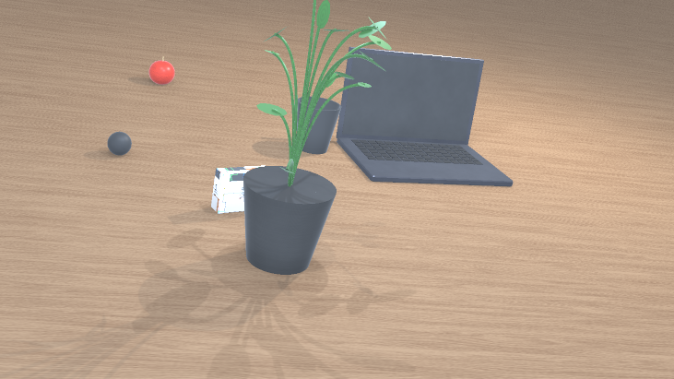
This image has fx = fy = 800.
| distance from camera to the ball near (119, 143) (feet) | 4.6 |
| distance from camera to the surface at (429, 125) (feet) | 5.8 |
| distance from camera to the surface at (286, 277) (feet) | 3.7 |
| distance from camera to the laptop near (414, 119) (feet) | 5.8 |
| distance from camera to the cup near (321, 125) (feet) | 5.2 |
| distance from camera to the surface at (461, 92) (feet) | 5.8 |
